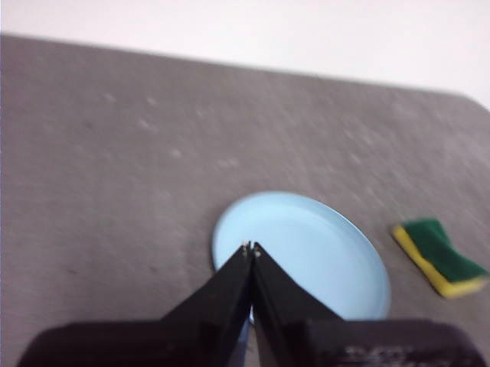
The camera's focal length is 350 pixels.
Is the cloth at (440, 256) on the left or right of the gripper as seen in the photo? Right
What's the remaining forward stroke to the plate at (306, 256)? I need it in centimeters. About 25.2 cm
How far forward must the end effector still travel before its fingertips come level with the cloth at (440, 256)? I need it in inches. About 10.8 in
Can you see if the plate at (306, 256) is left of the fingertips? No
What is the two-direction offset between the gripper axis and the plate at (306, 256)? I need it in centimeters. 6.5 cm to the right and 15.5 cm down
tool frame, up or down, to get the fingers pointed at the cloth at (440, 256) Down
